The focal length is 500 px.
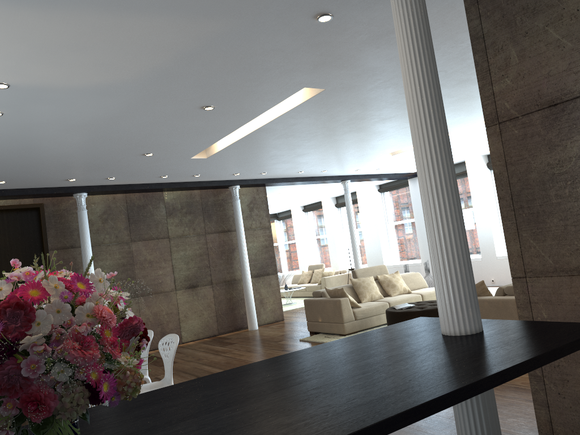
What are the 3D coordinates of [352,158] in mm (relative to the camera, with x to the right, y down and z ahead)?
(1167, -1113, 9449)

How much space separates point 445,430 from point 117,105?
12.9ft

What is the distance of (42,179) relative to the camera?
294 inches

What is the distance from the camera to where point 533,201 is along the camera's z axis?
3.12 metres

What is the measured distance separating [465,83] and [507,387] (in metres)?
3.25

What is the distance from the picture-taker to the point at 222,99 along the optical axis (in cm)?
500

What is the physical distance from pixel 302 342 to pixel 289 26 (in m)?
5.30

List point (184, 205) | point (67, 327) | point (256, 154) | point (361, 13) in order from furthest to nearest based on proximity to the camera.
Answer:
point (184, 205), point (256, 154), point (361, 13), point (67, 327)

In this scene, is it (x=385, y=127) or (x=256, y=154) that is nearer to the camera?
(x=385, y=127)

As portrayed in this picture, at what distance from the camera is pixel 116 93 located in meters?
4.43

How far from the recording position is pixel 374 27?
3830 millimetres

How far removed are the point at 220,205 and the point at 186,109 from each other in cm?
517

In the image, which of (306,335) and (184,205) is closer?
(306,335)

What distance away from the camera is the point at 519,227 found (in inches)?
126

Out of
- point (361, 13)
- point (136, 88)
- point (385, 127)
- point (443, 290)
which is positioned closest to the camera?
point (443, 290)

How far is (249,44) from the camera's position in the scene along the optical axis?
3.81 meters

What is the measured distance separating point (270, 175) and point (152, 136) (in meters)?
4.35

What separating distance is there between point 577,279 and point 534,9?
64.3 inches

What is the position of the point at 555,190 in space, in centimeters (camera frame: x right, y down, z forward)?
(159, -16, 300)

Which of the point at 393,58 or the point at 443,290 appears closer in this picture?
the point at 443,290

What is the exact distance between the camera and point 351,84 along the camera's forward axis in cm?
511

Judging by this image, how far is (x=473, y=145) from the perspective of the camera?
994 centimetres

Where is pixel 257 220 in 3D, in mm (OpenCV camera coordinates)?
(-691, 66, 10657)
